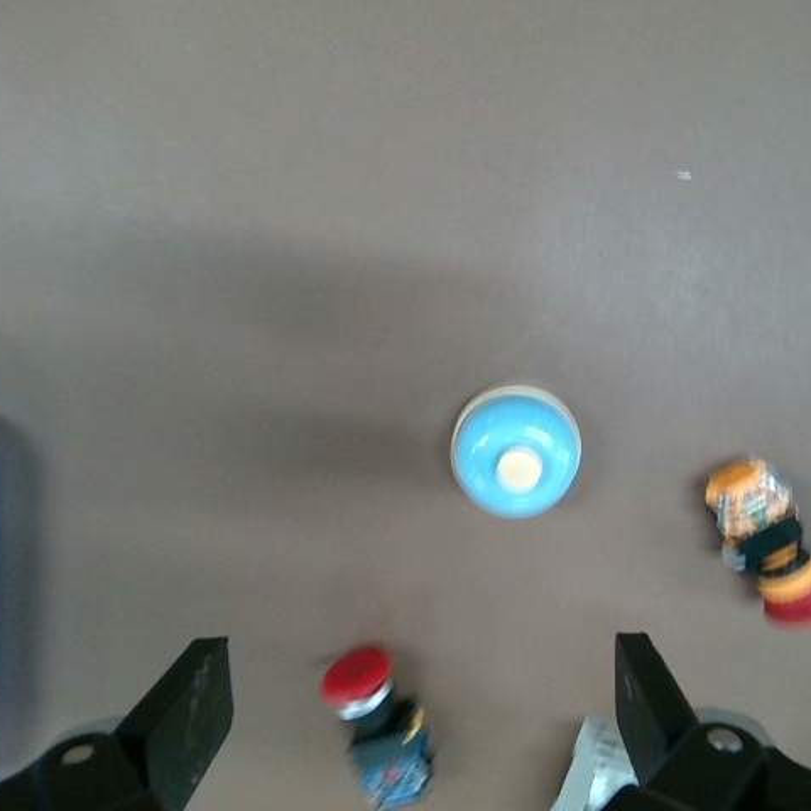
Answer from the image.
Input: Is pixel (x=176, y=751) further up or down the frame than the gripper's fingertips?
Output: down
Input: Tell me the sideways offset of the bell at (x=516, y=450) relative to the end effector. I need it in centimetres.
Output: right 3.5cm
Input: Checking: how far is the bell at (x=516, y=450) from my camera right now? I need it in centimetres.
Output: approx. 29.4cm
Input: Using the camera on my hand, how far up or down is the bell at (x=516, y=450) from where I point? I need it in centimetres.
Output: up 2.5cm
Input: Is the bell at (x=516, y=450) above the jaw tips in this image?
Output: yes
